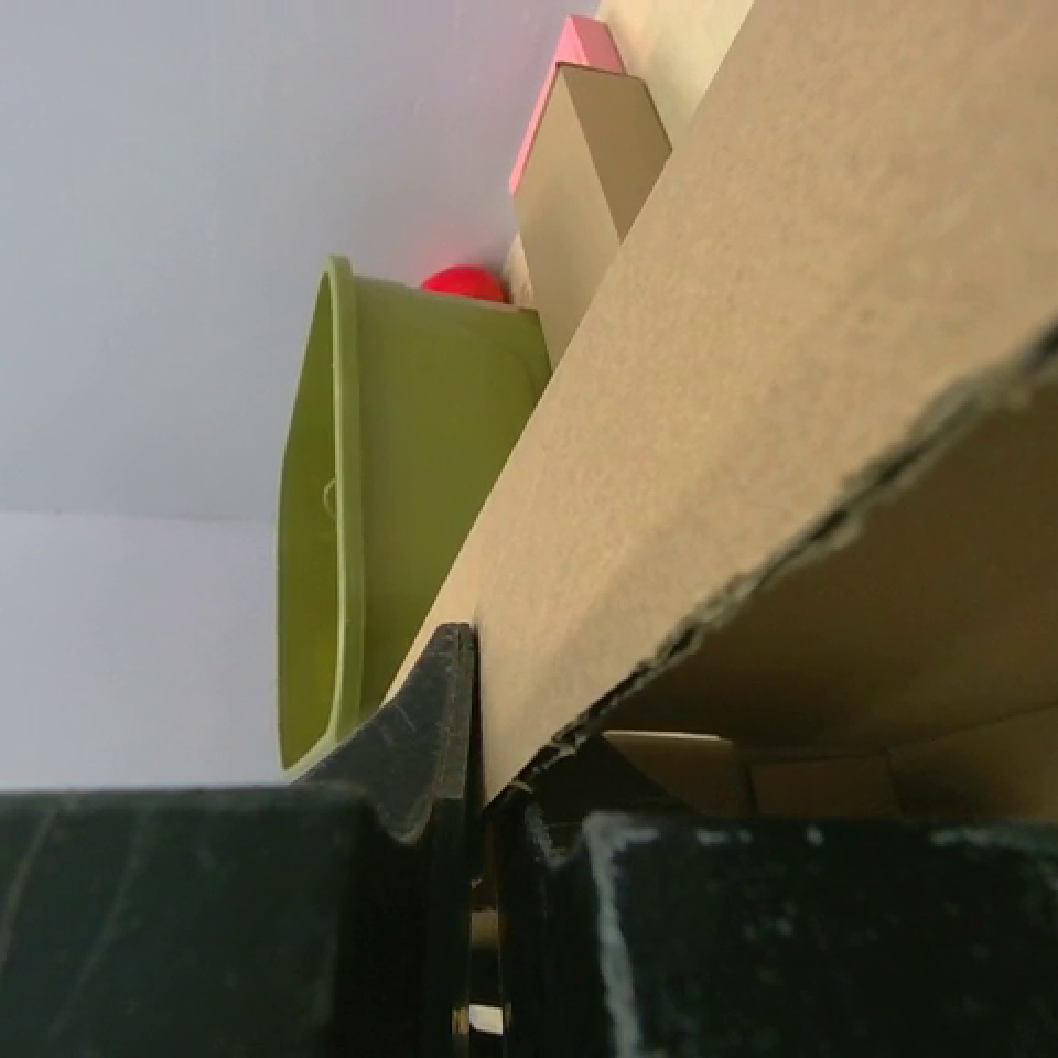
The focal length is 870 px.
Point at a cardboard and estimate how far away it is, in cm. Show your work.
Location: (600, 148)
Edge pixels: (540, 314), (625, 78)
Size in the image = sqrt((625 - 540)**2 + (314 - 78)**2) = 251 px
Actual size ~ 13.6 cm
Depth = focal length * actual size / size in the image = 870 * 13.6 / 251 = 47.1 cm
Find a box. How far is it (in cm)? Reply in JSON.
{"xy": [836, 494], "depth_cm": 5.1}
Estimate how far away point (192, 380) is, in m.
0.786
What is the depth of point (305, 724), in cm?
72.0
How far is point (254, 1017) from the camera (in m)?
0.029
